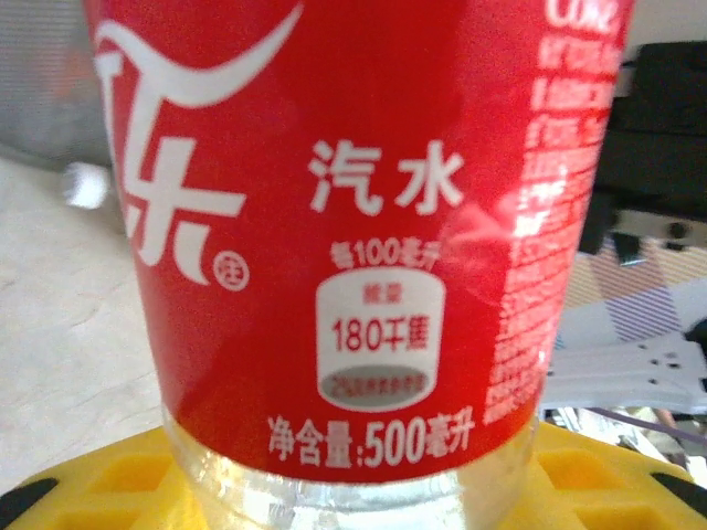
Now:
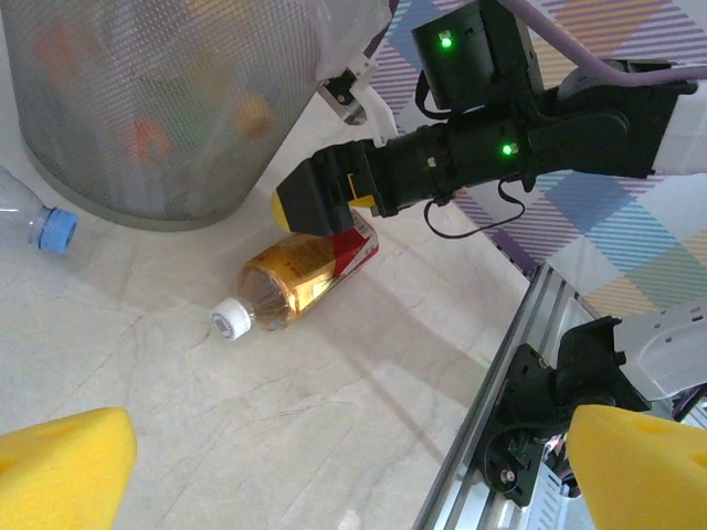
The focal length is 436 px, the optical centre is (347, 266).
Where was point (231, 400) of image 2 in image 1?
[115, 388]
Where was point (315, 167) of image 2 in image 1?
moved
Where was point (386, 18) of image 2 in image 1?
moved
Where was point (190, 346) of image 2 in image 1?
[73, 323]
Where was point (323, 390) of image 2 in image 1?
hidden
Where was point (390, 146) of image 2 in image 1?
moved
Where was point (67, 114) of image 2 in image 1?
out of view
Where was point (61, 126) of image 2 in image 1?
out of view
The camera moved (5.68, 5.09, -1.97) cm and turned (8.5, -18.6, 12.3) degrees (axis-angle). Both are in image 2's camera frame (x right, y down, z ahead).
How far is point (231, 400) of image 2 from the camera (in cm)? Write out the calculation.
Same point in image 1: (115, 388)
Lens distortion: small
With the camera's turn undone = (115, 388) rotated by (-8.5, 18.6, -12.3) degrees = (301, 476)
Parallax in y = 476 - 400 = 76 px
Pixels from centre = 476 - 266 = 210 px
Depth = (focal length * move down - pixels from centre * move ahead) / parallax = (436 * 5.09 - 210 * (-1.97)) / 76 = (2219.24 - (-413.7)) / 76 = 2632.94 / 76 = 34.6 cm
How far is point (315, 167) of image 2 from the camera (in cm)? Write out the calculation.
Same point in image 1: it moved, so can't triangulate
Estimated depth ~ 32.2 cm
